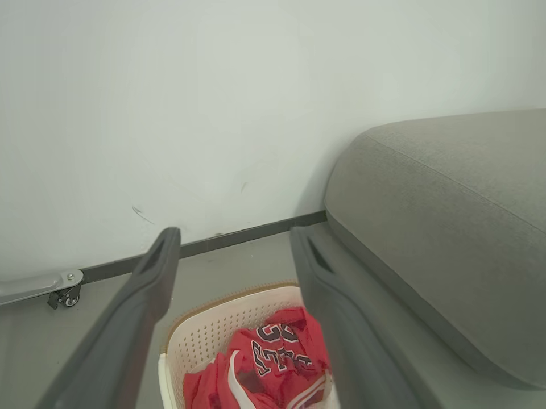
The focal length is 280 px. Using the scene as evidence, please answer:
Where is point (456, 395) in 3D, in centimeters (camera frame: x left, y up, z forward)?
(-33.1, -34.6, 53.1)

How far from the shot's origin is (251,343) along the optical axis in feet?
1.545

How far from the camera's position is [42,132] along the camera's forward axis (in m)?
0.404

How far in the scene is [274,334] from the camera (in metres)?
0.471

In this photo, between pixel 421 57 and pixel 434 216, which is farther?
pixel 421 57

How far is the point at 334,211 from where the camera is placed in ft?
2.469

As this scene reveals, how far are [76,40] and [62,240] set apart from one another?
0.381m

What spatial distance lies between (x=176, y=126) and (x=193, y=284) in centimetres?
36.5

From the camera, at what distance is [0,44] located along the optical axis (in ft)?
1.055

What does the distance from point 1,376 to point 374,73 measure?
0.965m

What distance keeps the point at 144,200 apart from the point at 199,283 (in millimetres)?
236

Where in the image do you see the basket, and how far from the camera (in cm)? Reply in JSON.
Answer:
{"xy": [219, 324], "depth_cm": 47.0}

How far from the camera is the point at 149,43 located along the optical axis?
16.33 inches

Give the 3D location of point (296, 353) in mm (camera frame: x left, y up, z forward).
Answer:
(-35, -230, 441)

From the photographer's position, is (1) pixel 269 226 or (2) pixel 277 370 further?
(1) pixel 269 226

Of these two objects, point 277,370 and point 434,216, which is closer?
point 277,370

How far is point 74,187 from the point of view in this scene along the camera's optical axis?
0.477 metres

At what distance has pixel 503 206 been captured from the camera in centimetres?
45.3
